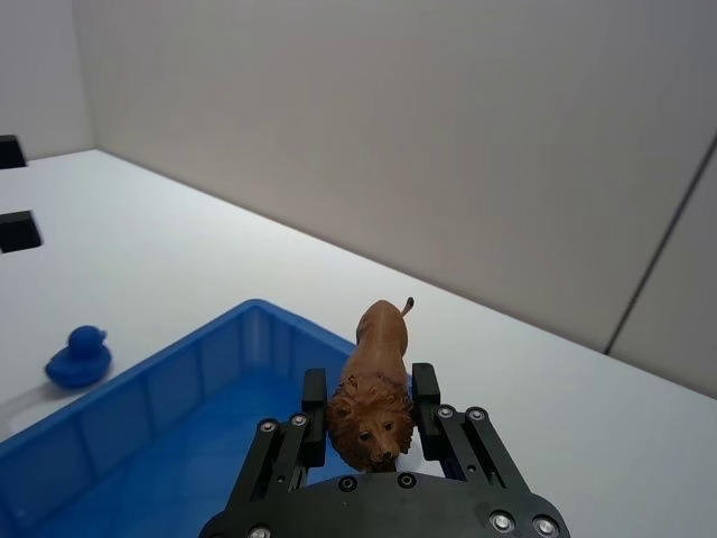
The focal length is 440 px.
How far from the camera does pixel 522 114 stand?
45.1 cm

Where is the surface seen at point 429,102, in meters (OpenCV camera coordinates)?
(0.083, -0.190, 0.500)

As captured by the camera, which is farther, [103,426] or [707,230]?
[707,230]

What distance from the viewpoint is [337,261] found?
602 mm

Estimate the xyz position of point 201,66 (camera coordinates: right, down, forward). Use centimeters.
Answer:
(-23.6, -30.8, 66.6)

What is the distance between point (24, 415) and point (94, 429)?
10.6 cm

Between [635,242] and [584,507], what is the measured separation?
256mm

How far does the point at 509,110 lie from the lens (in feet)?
1.496

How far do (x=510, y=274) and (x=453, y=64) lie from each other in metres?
0.244

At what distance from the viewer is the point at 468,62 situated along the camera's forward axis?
0.461m

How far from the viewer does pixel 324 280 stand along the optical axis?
56.1cm

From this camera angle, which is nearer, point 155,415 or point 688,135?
point 155,415

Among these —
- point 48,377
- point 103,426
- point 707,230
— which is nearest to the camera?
point 103,426

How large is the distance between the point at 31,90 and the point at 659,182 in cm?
94.6

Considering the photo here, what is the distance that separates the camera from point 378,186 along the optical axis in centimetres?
57.8

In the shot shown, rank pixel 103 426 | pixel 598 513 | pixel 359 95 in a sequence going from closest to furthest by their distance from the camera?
pixel 103 426, pixel 598 513, pixel 359 95

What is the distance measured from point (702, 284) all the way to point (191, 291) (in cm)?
53.1

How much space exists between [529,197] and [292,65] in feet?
1.141

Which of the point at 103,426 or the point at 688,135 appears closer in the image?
the point at 103,426

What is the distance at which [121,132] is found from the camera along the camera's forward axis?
0.848 meters

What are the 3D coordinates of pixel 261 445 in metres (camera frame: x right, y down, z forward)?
(-0.030, 0.056, 0.139)

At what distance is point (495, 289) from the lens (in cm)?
54.1

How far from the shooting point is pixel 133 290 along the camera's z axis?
50.0cm
